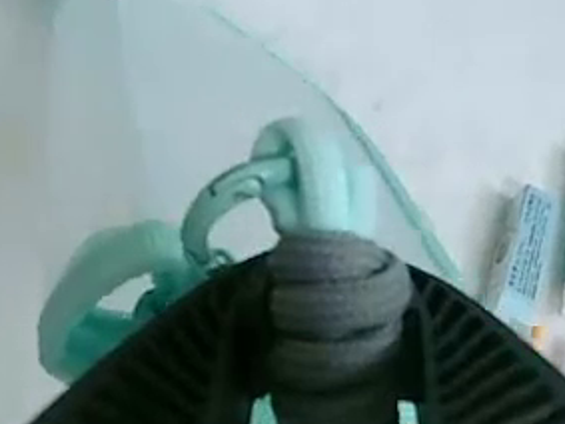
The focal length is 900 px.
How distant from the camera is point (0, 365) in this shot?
0.955 feet

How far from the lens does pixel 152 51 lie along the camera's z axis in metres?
0.35

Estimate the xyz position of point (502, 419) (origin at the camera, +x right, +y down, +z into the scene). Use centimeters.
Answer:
(2.3, 2.2, 9.6)

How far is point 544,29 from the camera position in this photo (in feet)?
1.40

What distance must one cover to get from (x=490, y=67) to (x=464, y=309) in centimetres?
30.4

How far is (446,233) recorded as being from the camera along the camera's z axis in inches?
14.34

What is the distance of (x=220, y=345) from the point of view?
0.368 ft

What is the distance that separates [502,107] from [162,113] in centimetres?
15.4

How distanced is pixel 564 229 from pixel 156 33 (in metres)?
0.19

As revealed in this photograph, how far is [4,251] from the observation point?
1.000 ft

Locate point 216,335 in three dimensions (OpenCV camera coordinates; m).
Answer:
(-0.008, 0.015, 0.114)

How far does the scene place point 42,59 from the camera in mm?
335

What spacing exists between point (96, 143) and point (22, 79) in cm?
3.4

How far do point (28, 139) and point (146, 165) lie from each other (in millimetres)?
41

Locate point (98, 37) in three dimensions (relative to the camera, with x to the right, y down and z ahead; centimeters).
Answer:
(-6.9, -6.6, 34.6)

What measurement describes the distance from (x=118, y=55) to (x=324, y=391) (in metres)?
0.25

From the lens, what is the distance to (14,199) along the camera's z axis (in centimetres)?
31.2

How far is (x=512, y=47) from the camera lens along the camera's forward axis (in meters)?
0.41
